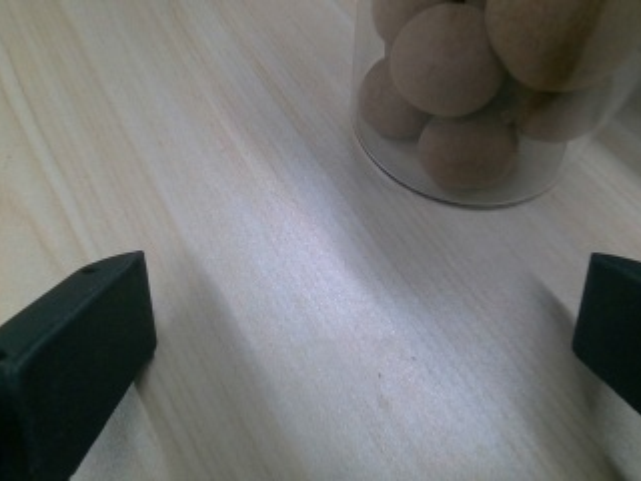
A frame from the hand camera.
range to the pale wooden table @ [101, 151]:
13.4 centimetres
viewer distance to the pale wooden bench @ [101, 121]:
14.0 centimetres
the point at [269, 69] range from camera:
15.1 centimetres
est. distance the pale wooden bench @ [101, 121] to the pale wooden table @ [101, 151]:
1.3 centimetres
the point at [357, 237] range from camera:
12.0 centimetres
